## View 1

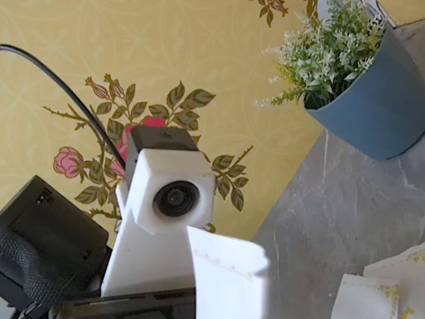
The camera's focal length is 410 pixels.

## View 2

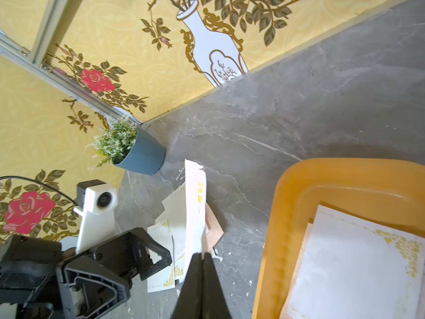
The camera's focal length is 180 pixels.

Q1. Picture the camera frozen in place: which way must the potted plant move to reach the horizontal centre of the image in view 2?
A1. right

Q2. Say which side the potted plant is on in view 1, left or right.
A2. right

